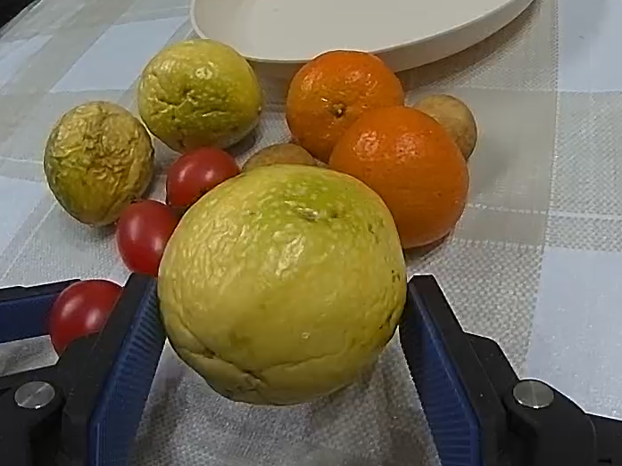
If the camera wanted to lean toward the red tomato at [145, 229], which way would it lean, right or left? left
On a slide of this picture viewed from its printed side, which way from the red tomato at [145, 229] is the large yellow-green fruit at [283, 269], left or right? right
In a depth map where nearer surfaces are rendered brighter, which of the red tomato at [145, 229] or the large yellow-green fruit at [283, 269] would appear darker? the red tomato
